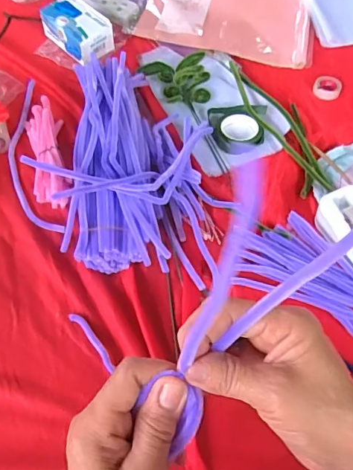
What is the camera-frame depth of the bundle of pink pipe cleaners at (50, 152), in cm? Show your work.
Edge pixels: (41, 95), (55, 209)
Real size parallel to the image plane: about 14.3 cm
Size in pixels = sqrt((55 - 41)^2 + (209 - 95)^2) = 115 px
Focal length: about 440 px
Depth = focal length * real size / size in pixels = 440 * 14.3 / 115 = 54.7 cm
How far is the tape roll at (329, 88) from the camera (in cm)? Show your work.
Edge pixels: (312, 88), (342, 88)
Real size parallel to the image plane: about 4.2 cm
Size in pixels = 342 - 312 = 30 px
Depth = focal length * real size / size in pixels = 440 * 4.2 / 30 = 61.6 cm
